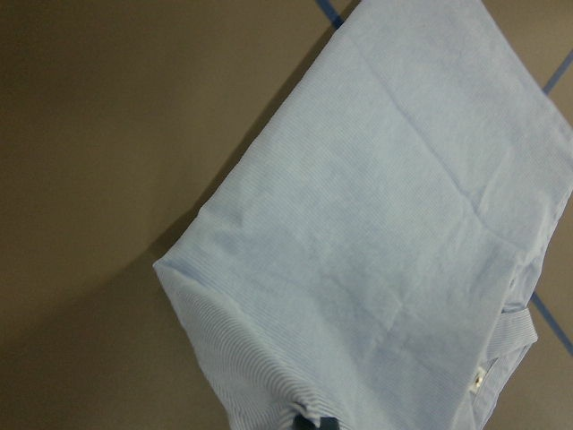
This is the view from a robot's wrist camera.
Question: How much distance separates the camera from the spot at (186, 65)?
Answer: ~300mm.

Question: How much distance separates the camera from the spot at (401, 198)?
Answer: ~373mm.

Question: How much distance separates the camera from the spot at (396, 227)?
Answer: ~371mm.

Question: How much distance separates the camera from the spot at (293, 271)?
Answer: ~332mm.

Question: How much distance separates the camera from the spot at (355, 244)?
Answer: ~354mm.

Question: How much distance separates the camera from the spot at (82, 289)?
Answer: ~285mm.

